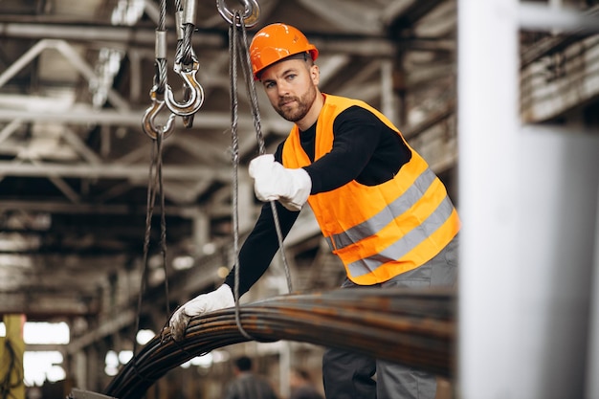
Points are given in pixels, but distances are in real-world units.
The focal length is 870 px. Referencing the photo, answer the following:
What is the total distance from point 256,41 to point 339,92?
13628 mm

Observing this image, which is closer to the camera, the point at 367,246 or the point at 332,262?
the point at 367,246

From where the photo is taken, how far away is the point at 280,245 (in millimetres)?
3062

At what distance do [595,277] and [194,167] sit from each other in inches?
815

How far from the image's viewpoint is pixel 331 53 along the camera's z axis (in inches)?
540

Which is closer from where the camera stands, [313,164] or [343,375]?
[313,164]

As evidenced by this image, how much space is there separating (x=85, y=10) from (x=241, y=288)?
14208 millimetres

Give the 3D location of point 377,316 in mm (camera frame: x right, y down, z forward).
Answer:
(188, 281, 2105)

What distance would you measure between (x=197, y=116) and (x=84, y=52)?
2.59 m

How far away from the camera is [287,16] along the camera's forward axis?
14812 millimetres

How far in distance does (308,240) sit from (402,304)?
1740cm

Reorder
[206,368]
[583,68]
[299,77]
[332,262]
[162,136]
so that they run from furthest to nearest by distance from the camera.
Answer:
[206,368]
[332,262]
[583,68]
[162,136]
[299,77]

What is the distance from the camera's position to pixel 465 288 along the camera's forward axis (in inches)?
66.6

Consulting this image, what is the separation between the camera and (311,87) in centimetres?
346

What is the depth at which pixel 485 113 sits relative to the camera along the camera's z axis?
67.9 inches

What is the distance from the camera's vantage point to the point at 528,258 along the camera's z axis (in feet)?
5.73

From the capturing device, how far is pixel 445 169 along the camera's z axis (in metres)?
13.5

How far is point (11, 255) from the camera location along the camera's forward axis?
113 feet

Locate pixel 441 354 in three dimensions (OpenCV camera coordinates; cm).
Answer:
(30, 33, 187)

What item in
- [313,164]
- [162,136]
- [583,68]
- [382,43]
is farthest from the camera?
[382,43]

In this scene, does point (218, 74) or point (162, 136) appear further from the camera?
point (218, 74)

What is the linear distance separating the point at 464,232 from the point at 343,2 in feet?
43.1

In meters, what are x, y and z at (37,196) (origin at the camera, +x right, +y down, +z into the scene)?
(-7.56, -0.08, 25.28)
